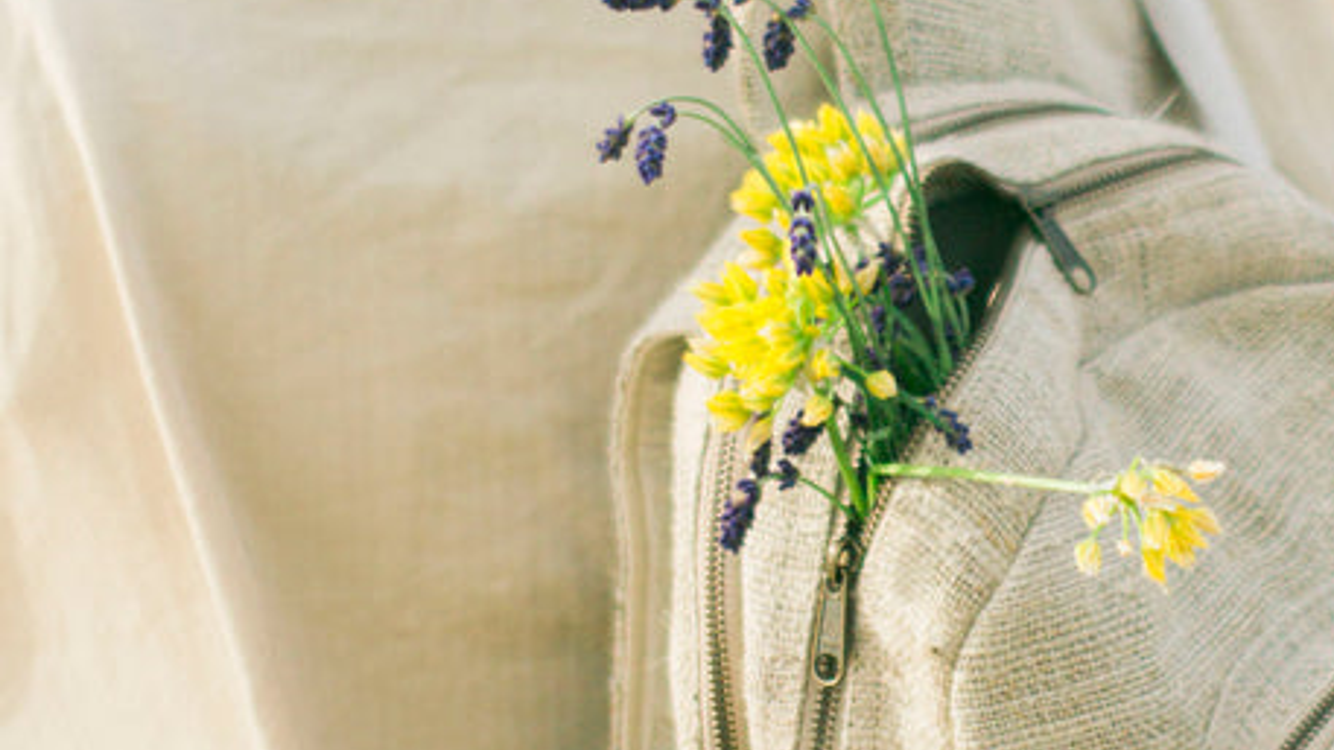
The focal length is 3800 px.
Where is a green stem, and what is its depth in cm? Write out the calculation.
Location: (985, 477)
Opposite edges: (874, 465), (1104, 488)
Apparent size = sqrt((1104 - 874)^2 + (488 - 465)^2) = 231 px
Real size: about 5.7 cm
Depth = focal length * real size / apparent size = 3800 * 5.7 / 231 = 93.8 cm
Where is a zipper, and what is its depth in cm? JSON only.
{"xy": [845, 620], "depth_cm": 95.9}
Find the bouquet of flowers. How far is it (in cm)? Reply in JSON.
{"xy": [850, 281], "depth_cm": 94.4}
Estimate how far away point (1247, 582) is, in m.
1.03
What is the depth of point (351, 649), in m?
1.05
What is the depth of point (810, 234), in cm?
93.0
